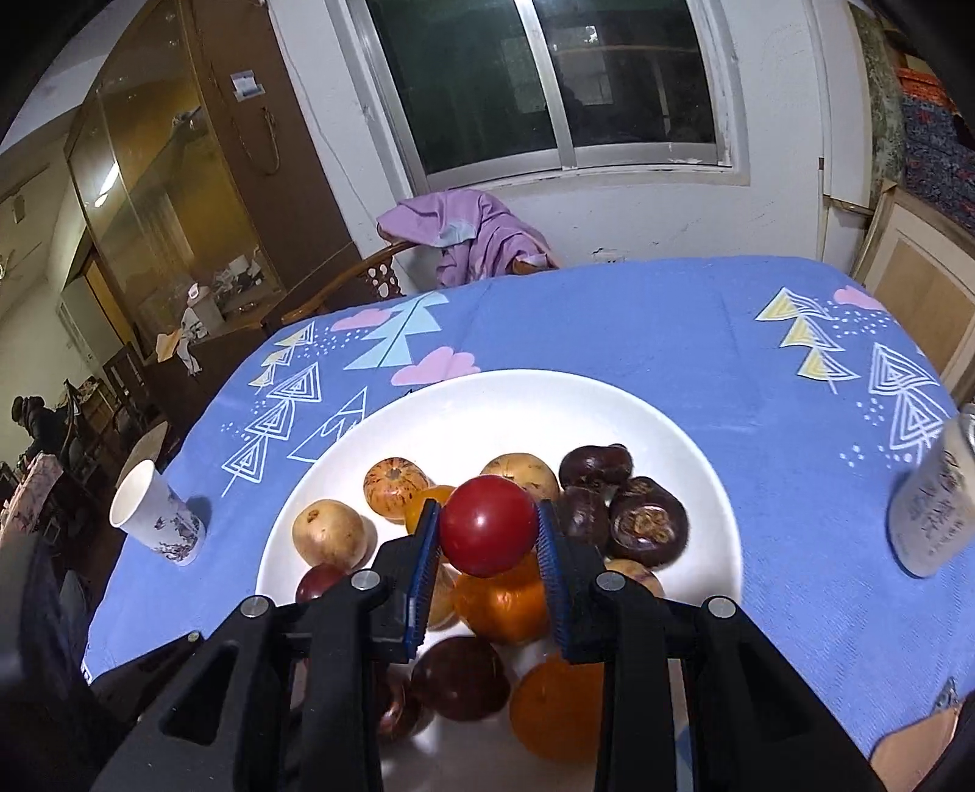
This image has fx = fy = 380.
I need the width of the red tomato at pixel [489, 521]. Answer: About 3.1 centimetres.
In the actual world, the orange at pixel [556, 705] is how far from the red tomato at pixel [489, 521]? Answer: About 7.1 centimetres.
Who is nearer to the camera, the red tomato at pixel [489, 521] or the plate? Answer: The red tomato.
